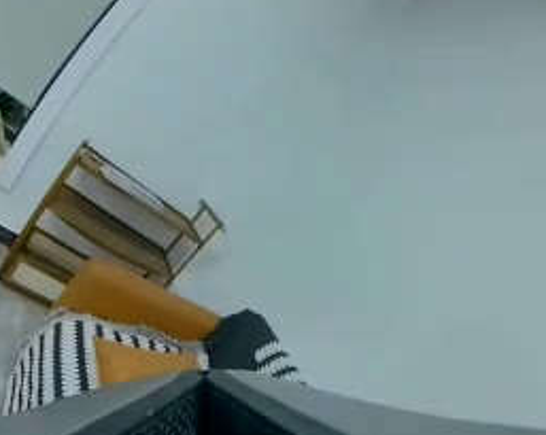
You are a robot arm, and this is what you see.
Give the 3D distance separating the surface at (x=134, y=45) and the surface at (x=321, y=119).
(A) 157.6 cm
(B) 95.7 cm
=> (B)
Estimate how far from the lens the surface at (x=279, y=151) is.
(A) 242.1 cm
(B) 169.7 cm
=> (B)
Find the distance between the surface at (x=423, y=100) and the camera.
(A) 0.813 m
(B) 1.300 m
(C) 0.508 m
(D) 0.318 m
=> (B)
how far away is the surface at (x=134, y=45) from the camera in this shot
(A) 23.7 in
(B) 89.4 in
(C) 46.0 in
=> (C)
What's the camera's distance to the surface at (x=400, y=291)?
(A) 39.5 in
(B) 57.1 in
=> (A)
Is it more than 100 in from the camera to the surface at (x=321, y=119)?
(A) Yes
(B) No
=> (B)
